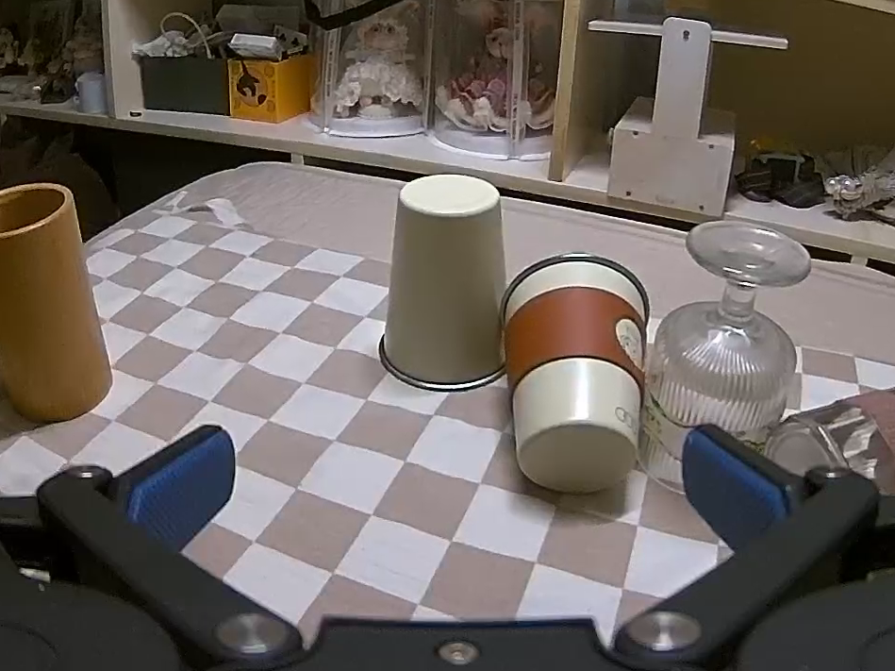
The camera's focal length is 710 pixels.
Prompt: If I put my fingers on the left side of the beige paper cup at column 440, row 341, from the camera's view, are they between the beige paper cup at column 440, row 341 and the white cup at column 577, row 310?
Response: no

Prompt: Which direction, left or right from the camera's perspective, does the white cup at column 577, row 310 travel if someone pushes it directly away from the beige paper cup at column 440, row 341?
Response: right

